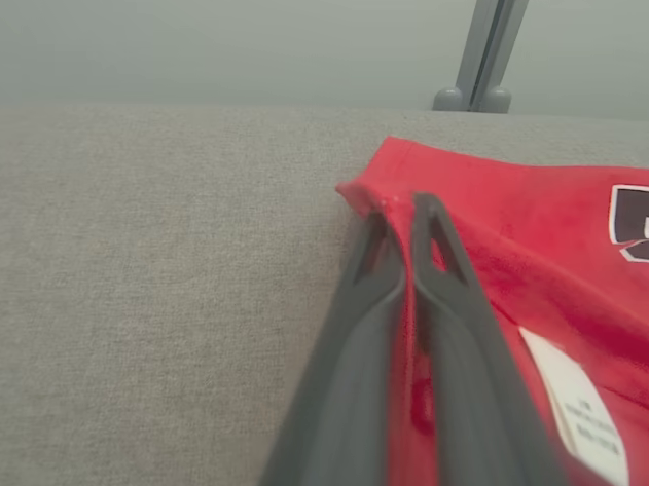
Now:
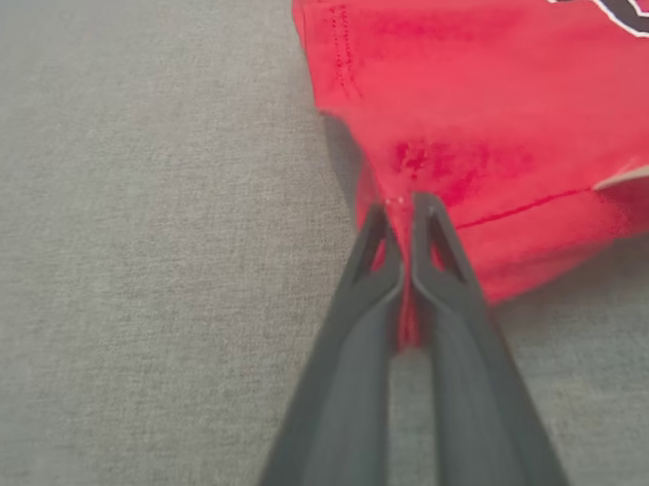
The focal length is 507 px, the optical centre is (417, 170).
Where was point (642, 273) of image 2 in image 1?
out of view
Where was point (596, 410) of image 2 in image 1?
out of view
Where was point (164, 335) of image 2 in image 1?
out of view
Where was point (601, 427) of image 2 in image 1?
out of view
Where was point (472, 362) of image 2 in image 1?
on the gripper
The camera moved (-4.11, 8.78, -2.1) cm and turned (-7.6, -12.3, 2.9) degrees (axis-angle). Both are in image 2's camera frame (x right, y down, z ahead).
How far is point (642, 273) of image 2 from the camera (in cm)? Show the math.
Same point in image 1: out of view, so can't triangulate
Depth ≈ 16.7 cm
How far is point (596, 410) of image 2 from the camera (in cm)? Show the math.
Same point in image 1: out of view, so can't triangulate
Depth ≈ 14.1 cm
